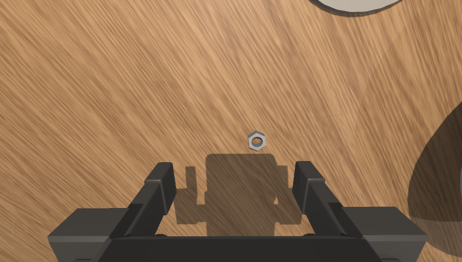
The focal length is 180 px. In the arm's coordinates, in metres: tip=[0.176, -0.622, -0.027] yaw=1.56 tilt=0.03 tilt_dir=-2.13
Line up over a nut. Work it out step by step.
Nut: pixel (259, 144)
Going straight down, the gripper lands at: (235, 141)
Gap right in the image ≈ 0.019 m
Gap up in the image ≈ -0.002 m
Image right, in the arm's axes = (cos(yaw), sin(yaw)) = (cos(1.56), sin(1.56)) = (0.011, 1.000)
Image up, in the arm's axes = (-sin(yaw), cos(yaw)) = (-1.000, 0.011)
Move = gap right · image right + gap up · image up = 0.019 · (0.011, 1.000) + (-0.002) · (-1.000, 0.011) = (0.002, 0.019) m
New position = tip + move = (0.176, -0.622) + (0.002, 0.019) = (0.178, -0.603) m
Length of the move = √(0.002² + 0.019²) = 0.019 m
Lined up already (within 0.02 m)? 0.019 < 0.02, so yes
